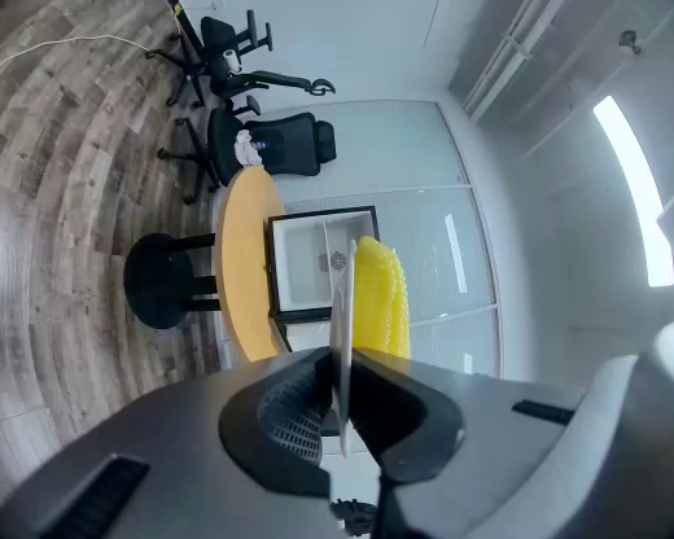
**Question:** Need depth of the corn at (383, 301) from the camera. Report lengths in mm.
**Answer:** 103 millimeters

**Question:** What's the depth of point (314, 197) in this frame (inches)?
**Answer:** 57.1 inches

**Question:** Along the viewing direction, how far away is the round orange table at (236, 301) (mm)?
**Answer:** 485 millimeters

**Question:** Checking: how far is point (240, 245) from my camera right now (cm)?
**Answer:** 53.9 centimeters

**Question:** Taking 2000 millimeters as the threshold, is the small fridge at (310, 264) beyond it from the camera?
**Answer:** no

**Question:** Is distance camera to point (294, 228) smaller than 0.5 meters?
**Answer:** no

